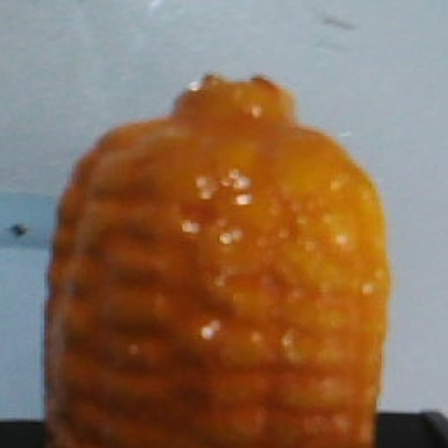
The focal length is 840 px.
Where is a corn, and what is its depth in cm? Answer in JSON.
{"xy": [220, 268], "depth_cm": 8.4}
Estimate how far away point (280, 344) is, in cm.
8.6
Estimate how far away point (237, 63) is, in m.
0.252
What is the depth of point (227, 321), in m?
0.084
